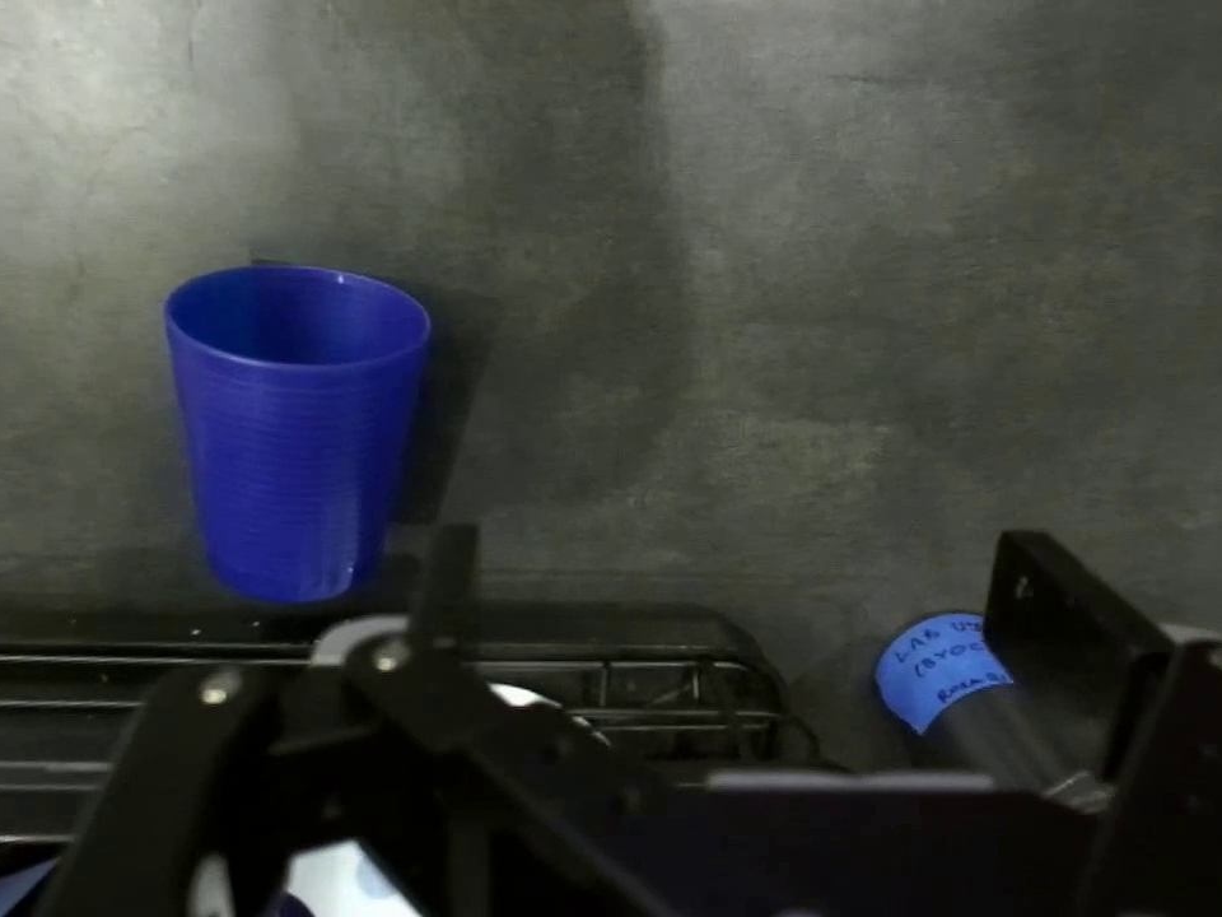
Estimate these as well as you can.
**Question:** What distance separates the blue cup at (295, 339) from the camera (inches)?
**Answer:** Approximately 12.8in.

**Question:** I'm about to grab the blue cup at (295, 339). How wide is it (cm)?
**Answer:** Approximately 6.6cm.

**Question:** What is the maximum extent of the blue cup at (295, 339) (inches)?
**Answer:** Approximately 4.4in.

